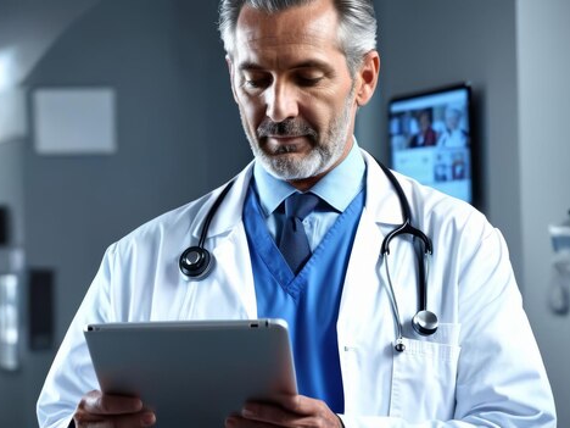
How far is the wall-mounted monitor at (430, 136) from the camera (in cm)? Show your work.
Edges: (460, 83), (461, 200)
Real size ≈ 34.9 cm
Apparent size = √((461 - 460)² + (200 - 83)²) = 117 px
Focal length ≈ 950 px
Depth = focal length × real size / apparent size = 950 × 34.9 / 117 = 283.4 cm
